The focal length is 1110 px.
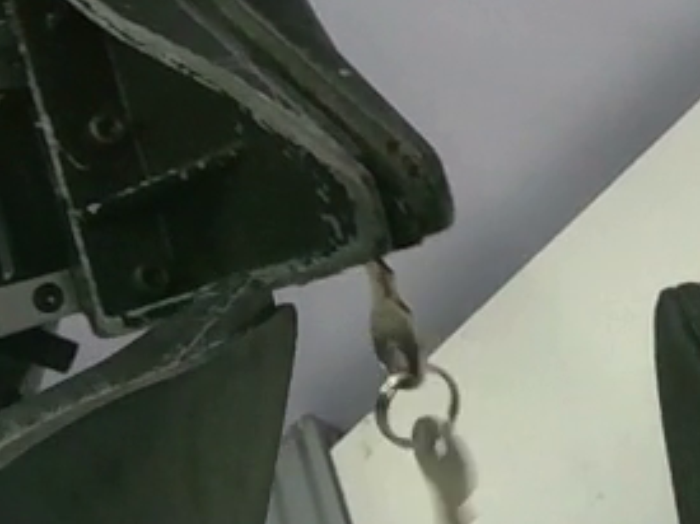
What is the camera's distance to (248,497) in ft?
0.439

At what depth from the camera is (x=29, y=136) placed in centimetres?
23.4

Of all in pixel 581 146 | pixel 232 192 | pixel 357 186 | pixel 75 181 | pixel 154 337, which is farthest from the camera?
pixel 581 146

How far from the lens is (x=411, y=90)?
71.5cm

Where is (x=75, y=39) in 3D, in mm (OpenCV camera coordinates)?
(-53, -43, 220)

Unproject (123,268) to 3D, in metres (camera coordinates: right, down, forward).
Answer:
(-0.042, 0.001, 0.216)

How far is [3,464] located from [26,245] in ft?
0.484

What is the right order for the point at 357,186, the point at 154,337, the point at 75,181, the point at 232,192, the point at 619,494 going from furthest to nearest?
the point at 619,494 → the point at 75,181 → the point at 232,192 → the point at 357,186 → the point at 154,337

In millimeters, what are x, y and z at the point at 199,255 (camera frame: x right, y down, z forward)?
(-27, -2, 210)

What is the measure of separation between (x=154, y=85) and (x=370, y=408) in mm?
609

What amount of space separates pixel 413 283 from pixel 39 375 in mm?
480

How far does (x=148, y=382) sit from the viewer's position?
0.352 ft

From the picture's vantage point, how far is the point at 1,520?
0.076 m

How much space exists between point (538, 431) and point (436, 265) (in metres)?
0.179

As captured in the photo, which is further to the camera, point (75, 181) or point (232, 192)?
point (75, 181)

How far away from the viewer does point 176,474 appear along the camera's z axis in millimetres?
103

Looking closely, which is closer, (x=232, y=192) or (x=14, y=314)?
(x=232, y=192)

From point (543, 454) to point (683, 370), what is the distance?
20.41 inches

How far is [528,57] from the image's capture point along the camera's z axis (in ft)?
2.357

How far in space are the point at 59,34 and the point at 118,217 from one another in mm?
38

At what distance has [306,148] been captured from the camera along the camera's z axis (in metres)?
0.171

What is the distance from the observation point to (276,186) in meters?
0.183

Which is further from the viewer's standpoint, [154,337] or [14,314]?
[14,314]
